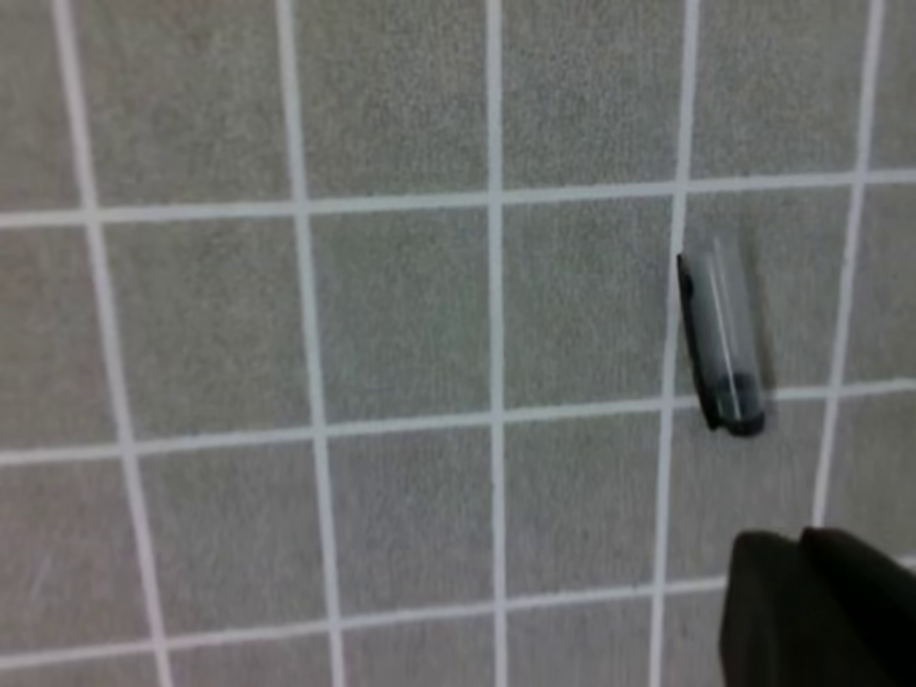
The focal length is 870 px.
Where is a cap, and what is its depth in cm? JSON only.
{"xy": [722, 344], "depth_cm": 18.6}
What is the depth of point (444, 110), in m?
0.167
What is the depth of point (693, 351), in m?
0.187
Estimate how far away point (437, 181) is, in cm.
17.2
